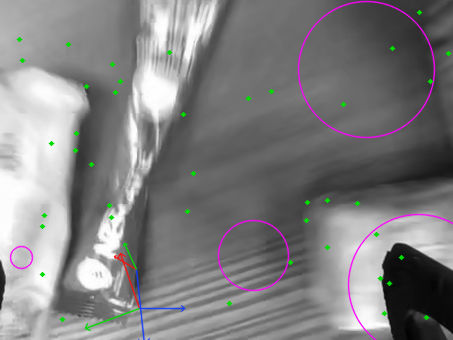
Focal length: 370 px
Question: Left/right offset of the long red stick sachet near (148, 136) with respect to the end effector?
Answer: 1.9 centimetres left

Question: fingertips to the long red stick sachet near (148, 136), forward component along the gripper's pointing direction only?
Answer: 7.2 centimetres

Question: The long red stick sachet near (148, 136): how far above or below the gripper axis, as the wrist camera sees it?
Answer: 0.2 centimetres up

